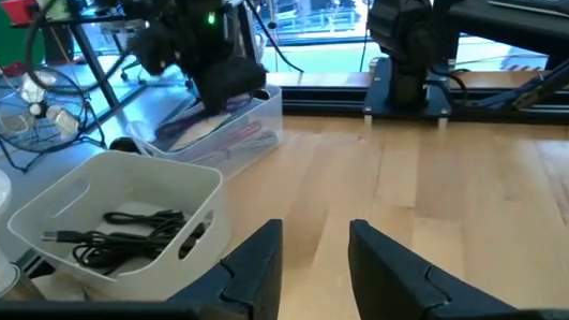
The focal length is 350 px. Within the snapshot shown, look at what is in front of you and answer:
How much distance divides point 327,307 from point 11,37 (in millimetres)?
3405

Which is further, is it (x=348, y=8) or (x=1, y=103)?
(x=348, y=8)

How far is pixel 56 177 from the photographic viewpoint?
208.5 cm

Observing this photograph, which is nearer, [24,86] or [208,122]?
[208,122]

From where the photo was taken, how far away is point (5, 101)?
93.84 inches

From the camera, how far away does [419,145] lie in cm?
48.3

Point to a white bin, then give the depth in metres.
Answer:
(96, 209), 0.427 metres

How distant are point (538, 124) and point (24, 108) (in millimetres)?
2731

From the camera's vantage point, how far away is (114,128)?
257.7 cm

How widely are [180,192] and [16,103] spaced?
2533 mm

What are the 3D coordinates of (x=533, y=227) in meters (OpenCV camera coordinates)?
(0.251, 0.068, 0.346)

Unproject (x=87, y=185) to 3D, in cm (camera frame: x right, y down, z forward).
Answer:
(-23.9, 3.1, 41.5)

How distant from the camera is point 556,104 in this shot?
483mm

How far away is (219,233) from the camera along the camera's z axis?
35.6cm

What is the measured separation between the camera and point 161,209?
0.45 meters

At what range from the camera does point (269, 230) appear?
9.5cm

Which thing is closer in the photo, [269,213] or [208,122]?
[269,213]

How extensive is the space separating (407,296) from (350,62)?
2802 millimetres
